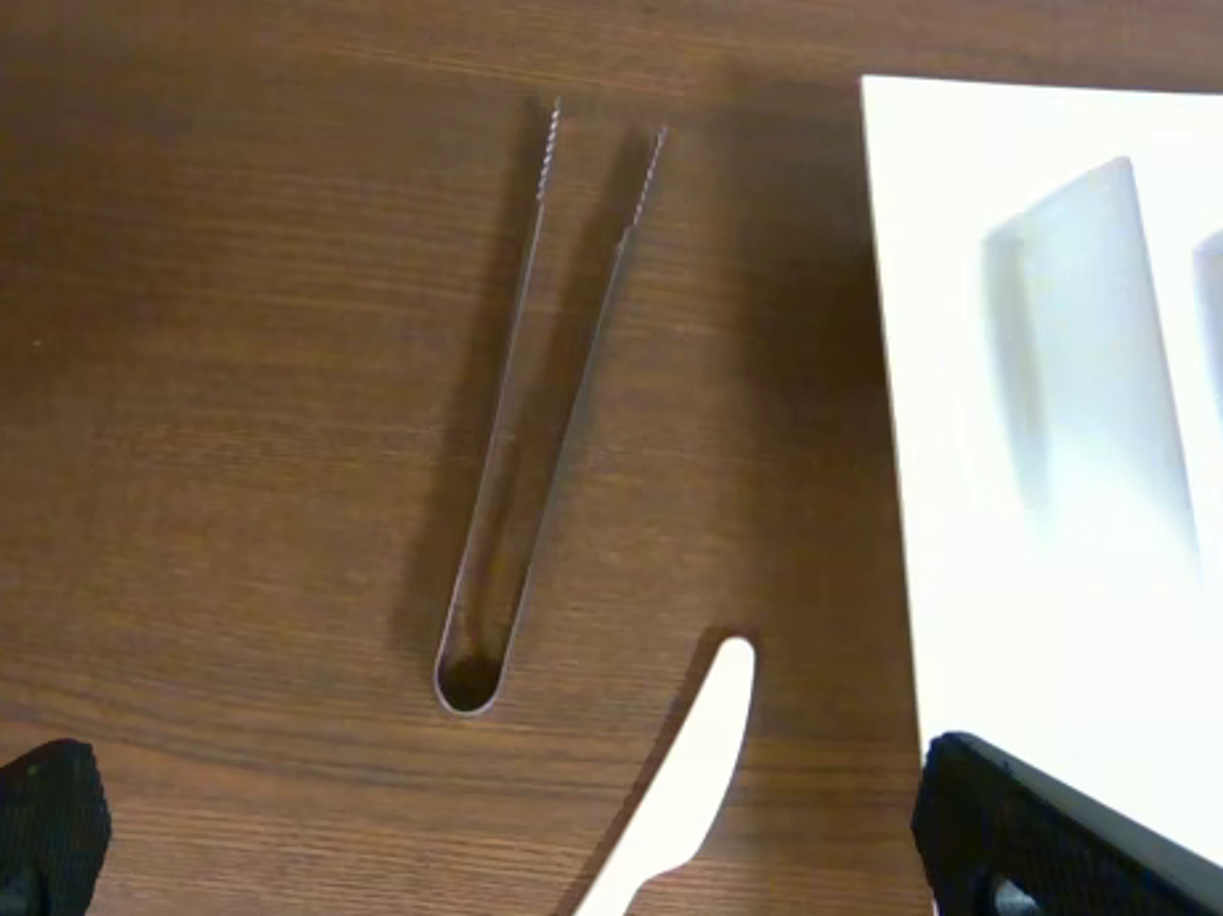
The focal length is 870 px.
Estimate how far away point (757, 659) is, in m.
0.290
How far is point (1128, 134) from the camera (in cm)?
29.0
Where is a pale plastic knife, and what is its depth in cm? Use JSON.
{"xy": [659, 845], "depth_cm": 27.2}
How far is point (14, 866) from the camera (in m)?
0.079
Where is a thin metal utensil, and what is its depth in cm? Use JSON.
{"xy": [470, 649], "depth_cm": 28.8}
